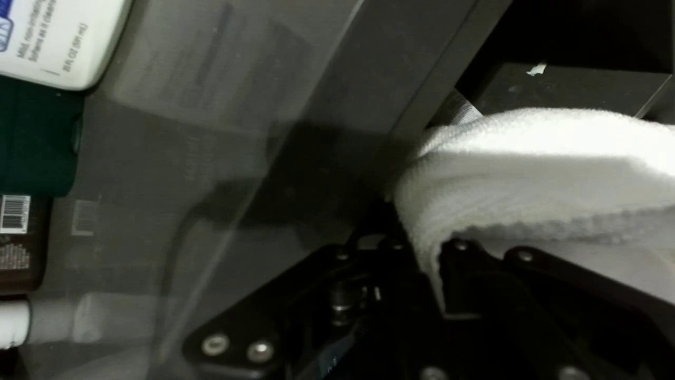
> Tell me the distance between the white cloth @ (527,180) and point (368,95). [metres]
0.073
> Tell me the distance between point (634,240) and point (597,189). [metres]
0.025
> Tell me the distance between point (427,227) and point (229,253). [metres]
0.073
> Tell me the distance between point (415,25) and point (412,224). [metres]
0.074
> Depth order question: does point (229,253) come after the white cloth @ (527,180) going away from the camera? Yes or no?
No
